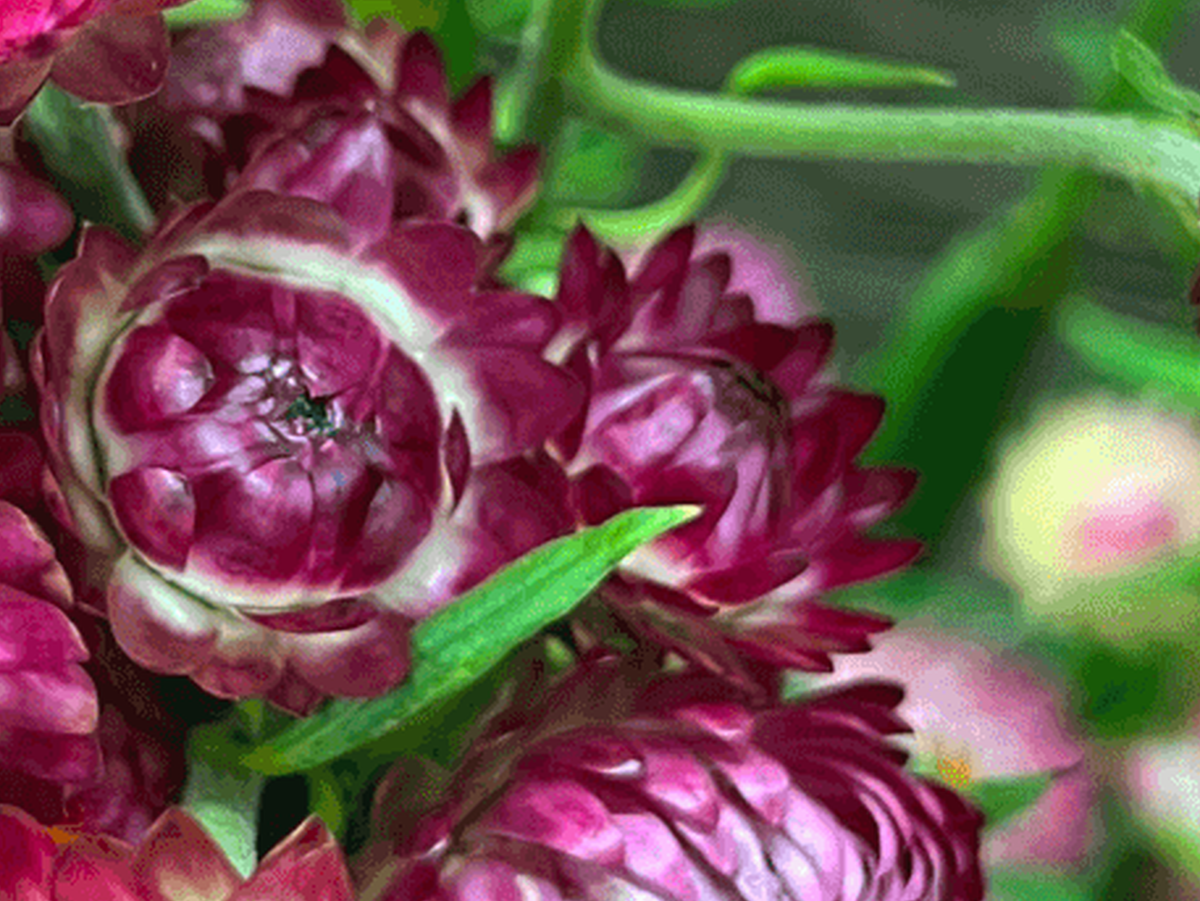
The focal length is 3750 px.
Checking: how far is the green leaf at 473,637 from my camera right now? 221 millimeters
